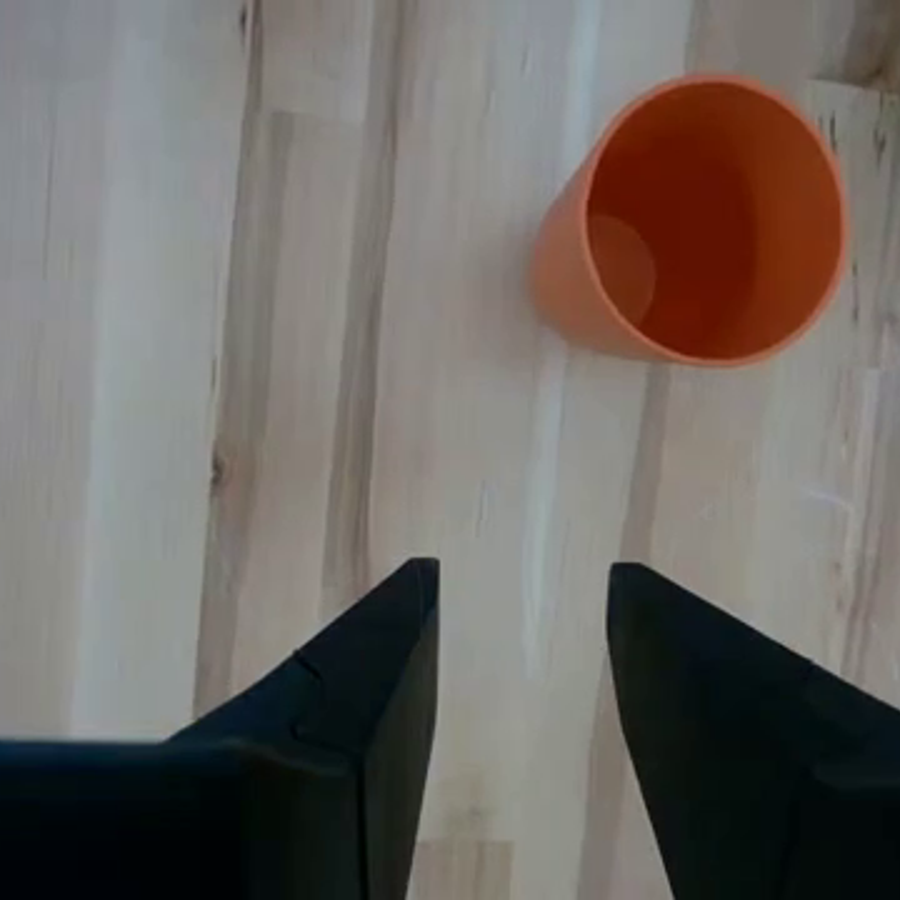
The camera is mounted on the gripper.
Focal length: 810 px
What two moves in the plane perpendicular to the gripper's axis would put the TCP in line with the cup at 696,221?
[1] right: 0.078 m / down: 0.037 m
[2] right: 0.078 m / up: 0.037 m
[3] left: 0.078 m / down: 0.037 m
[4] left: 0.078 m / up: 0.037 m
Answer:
[2] right: 0.078 m / up: 0.037 m
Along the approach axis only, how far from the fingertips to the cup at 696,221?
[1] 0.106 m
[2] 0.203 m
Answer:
[2] 0.203 m
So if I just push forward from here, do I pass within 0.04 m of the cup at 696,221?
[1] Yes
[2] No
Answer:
[2] No
